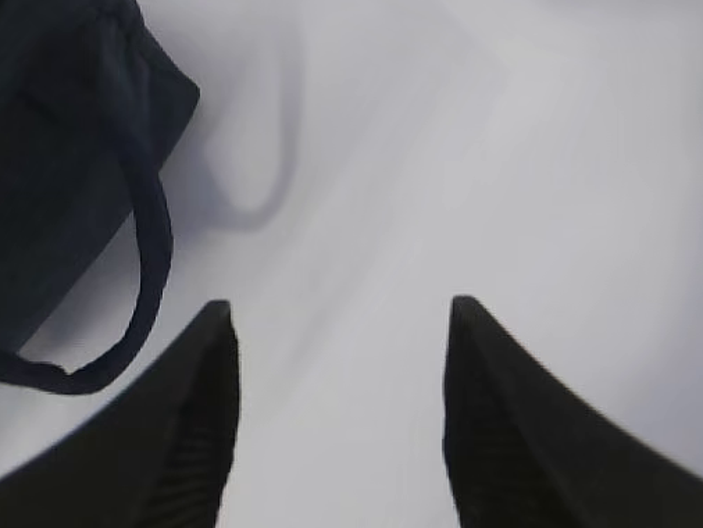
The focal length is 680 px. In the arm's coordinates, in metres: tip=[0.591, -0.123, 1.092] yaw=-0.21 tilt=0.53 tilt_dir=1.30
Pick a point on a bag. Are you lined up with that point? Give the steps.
Bag: pixel (9, 131)
Where the gripper would land: (310, 294)
Gap right in the picture ≈ -0.126 m
Gap up in the picture ≈ 0.073 m
Picture right, in the arm's axes = (cos(yaw), sin(yaw)) = (cos(-0.21), sin(-0.21)) = (0.978, -0.208)
Picture up, in the arm's axes = (-sin(yaw), cos(yaw)) = (0.208, 0.978)
Move = gap right × picture right + gap up × picture up = -0.126 × (0.978, -0.208) + 0.073 × (0.208, 0.978) = (-0.108, 0.098) m
New position = tip + move = (0.591, -0.123) + (-0.108, 0.098) = (0.483, -0.025) m
Distance to move = √((-0.108)² + 0.098²) = 0.146 m
Lined up (within 0.02 m)? 0.146 ≥ 0.02, so no
